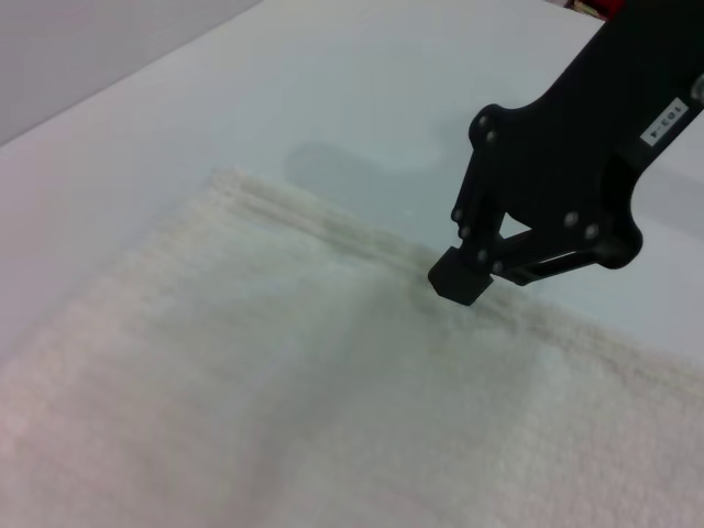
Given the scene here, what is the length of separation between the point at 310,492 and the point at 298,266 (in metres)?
0.11

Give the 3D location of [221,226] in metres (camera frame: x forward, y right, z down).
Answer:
(0.322, -0.059, -0.020)

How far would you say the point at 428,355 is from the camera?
0.931 feet

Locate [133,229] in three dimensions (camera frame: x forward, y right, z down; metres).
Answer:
(0.312, -0.098, -0.018)

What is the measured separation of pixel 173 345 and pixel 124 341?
0.02m

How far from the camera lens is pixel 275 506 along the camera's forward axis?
22.8 centimetres

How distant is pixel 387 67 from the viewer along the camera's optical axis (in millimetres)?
469

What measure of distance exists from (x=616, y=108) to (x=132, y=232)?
0.21 meters

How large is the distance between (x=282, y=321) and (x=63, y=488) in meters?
0.10

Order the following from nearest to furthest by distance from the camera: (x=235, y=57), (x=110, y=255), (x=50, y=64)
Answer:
(x=110, y=255) → (x=50, y=64) → (x=235, y=57)

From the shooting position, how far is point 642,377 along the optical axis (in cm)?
29.4

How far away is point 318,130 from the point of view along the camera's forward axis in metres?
0.40

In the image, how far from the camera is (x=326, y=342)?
0.28 meters

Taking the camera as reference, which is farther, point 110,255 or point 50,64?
point 50,64

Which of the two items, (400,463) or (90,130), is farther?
(90,130)

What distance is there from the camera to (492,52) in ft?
1.67

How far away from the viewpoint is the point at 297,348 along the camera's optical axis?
27.6 centimetres

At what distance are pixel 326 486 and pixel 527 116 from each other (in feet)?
0.52

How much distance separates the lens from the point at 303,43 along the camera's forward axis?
1.560ft

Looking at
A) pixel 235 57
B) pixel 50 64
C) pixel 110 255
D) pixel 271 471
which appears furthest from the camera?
pixel 235 57

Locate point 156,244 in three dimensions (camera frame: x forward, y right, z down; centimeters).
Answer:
(30.6, -8.6, -1.0)

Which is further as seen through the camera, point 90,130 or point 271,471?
point 90,130

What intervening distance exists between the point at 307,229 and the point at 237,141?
8.3 centimetres
